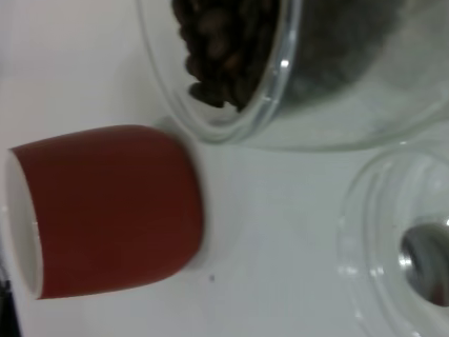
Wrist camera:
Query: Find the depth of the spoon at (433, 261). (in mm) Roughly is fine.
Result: 216 millimetres
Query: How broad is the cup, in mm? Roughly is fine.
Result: 111 millimetres
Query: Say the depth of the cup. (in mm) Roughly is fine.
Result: 319 millimetres
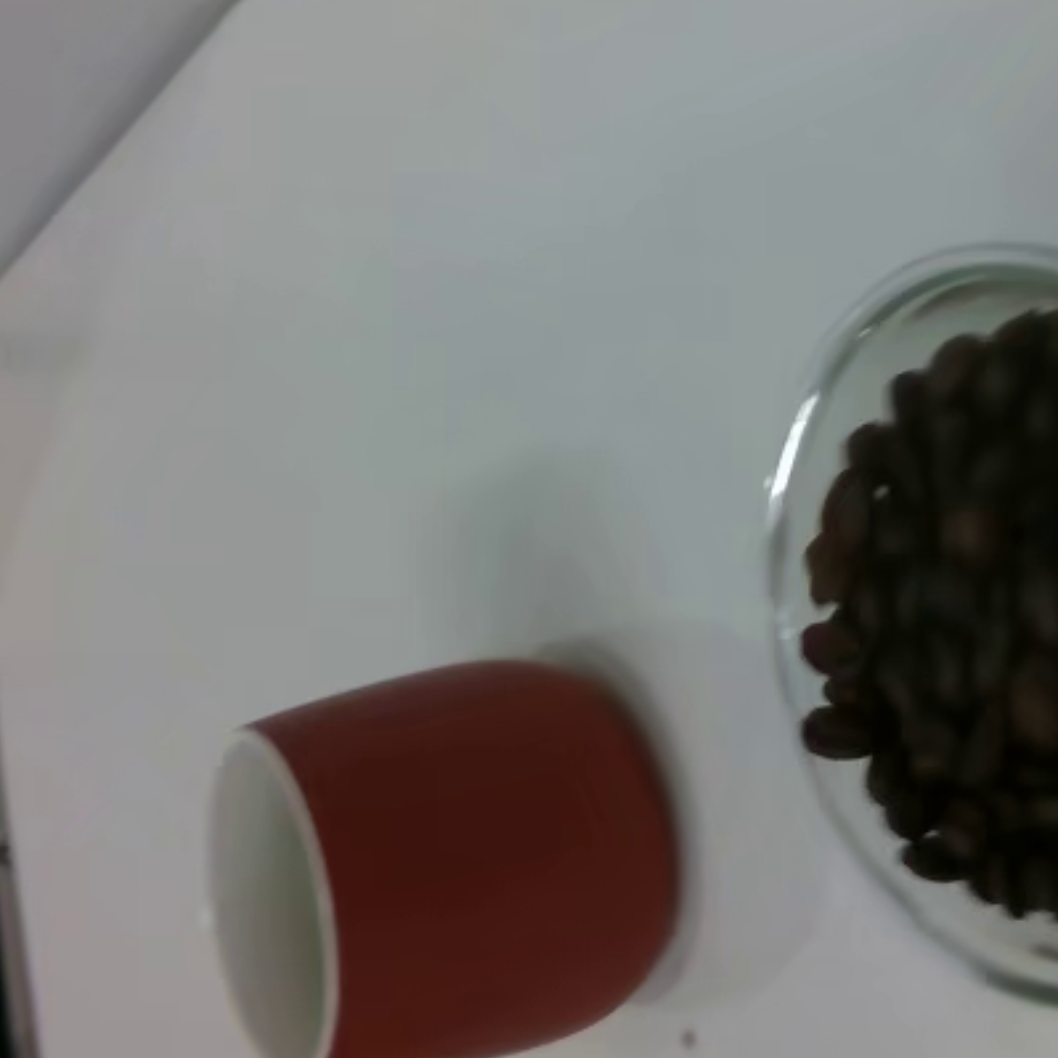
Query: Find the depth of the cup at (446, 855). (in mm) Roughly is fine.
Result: 338 millimetres
